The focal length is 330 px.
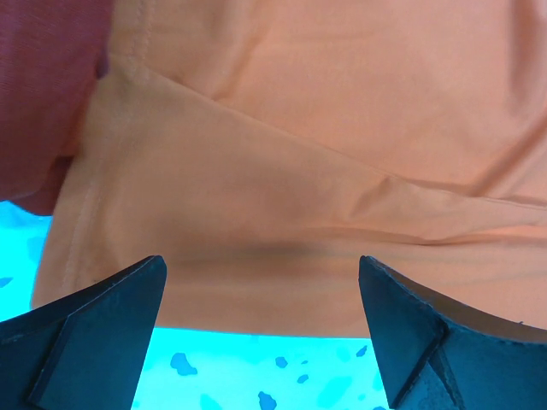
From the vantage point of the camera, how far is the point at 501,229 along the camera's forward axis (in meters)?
0.227

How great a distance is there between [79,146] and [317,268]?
14.7 centimetres

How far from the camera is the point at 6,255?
0.556 feet

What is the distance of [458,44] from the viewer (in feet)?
0.641

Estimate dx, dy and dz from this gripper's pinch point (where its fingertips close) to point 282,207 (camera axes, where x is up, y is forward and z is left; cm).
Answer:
(2.5, 4.5, -1.0)

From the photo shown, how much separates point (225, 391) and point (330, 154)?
0.161m

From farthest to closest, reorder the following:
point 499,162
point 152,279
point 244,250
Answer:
point 499,162, point 244,250, point 152,279

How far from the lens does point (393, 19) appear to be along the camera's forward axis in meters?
0.185

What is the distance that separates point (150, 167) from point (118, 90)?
41 millimetres

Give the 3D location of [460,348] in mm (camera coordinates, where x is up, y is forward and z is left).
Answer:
(-29, 68, -38)

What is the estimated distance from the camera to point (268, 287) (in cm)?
20.1

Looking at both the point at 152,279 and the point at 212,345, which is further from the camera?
the point at 212,345

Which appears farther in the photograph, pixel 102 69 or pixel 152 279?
pixel 102 69

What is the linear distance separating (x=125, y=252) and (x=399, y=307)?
0.475ft

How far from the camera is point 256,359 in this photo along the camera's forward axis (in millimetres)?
209

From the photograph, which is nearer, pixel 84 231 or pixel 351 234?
pixel 84 231

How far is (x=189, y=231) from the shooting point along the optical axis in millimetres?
185

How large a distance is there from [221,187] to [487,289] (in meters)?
0.199

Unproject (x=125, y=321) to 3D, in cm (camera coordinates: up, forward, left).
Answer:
(-3.7, 10.8, 5.0)

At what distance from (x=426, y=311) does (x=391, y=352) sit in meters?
0.030

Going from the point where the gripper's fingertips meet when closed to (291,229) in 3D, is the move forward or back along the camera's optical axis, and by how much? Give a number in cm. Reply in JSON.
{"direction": "forward", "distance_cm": 4.8}

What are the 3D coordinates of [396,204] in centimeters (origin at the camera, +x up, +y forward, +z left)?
(0.2, 20.7, -7.3)

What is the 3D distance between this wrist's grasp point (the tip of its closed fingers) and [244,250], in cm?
4.7

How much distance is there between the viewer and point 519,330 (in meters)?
0.068

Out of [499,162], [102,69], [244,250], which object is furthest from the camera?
[499,162]

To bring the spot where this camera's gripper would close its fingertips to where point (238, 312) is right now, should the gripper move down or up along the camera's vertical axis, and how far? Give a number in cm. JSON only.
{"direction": "down", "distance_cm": 3.8}

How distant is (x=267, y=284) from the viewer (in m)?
0.200
